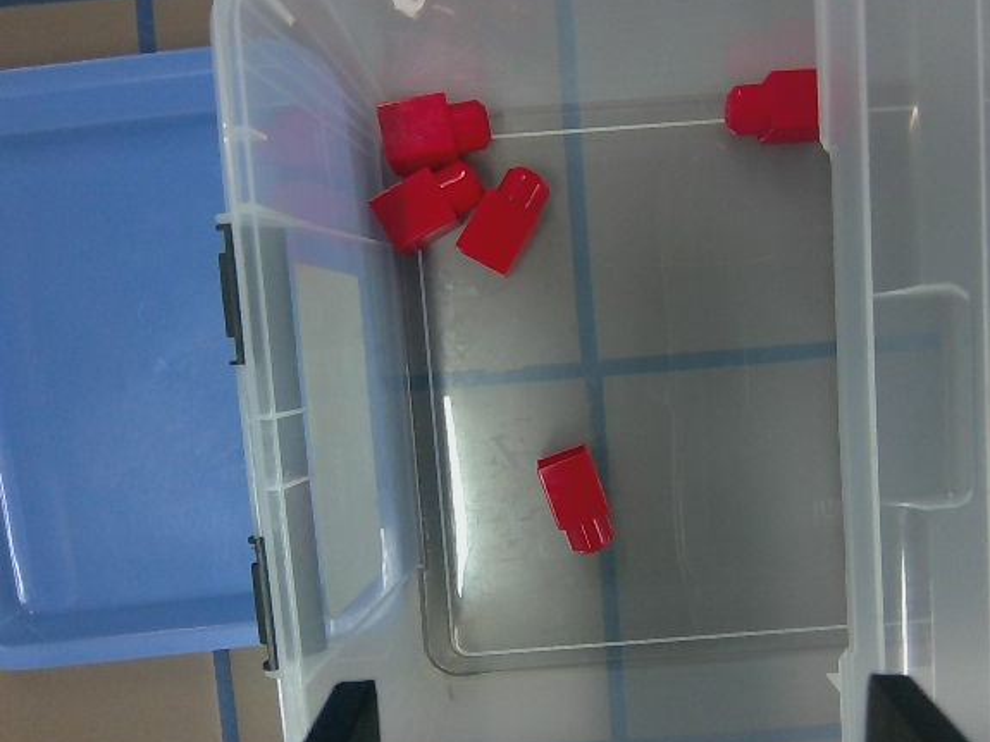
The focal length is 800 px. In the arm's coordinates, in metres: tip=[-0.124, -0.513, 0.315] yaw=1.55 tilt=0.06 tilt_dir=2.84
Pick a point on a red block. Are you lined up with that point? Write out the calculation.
Red block: pixel (572, 486)
Where the gripper would land: (573, 486)
Offset right in the image ≈ -0.001 m
Offset up in the image ≈ 0.000 m
Image right, in the arm's axes = (cos(yaw), sin(yaw)) = (cos(1.55), sin(1.55)) = (0.021, 1.000)
Image up, in the arm's axes = (-sin(yaw), cos(yaw)) = (-1.000, 0.021)
Move = offset right × image right + offset up × image up = -0.001 × (0.021, 1.000) + 0.000 × (-1.000, 0.021) = (0.000, -0.001) m
New position = tip + move = (-0.124, -0.513) + (0.000, -0.001) = (-0.124, -0.514) m
Distance to move = √(0.000² + (-0.001)²) = 0.001 m
Lined up (within 0.02 m)? 0.001 < 0.02, so yes
